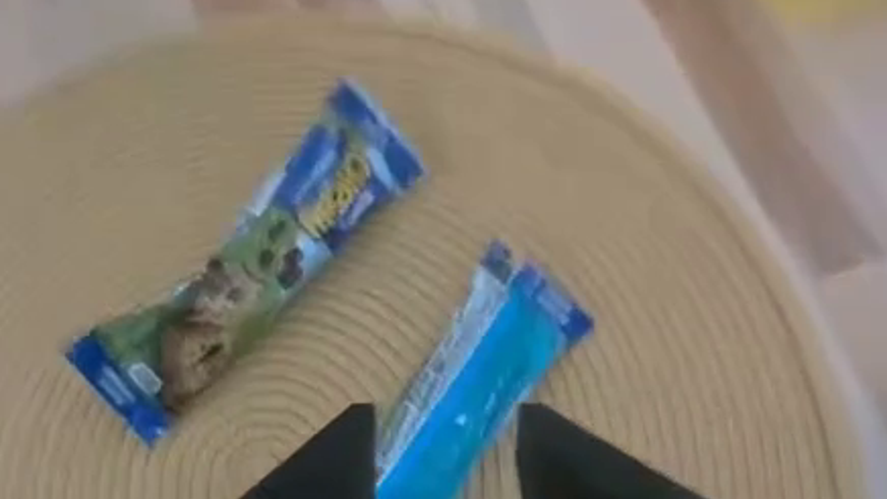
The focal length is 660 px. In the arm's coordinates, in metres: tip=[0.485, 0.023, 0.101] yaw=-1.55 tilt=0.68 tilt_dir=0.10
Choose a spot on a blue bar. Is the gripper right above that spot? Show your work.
Blue bar: at (475, 377)
Going straight down, the gripper lands at: (442, 470)
Offset right in the image ~ 0.010 m
Offset up in the image ~ 0.028 m
Image right, in the arm's axes = (cos(yaw), sin(yaw)) = (cos(-1.55), sin(-1.55)) = (0.021, -1.000)
Image up, in the arm's axes = (-sin(yaw), cos(yaw)) = (1.000, 0.021)
Move = offset right * image right + offset up * image up = 0.010 * (0.021, -1.000) + 0.028 * (1.000, 0.021) = (0.028, -0.009) m
New position = tip + move = (0.485, 0.023) + (0.028, -0.009) = (0.513, 0.014) m
Distance to move = sqrt(0.028**2 + (-0.009)**2) = 0.029 m
Lined up (within 0.02 m)? 0.029 >= 0.02, so no
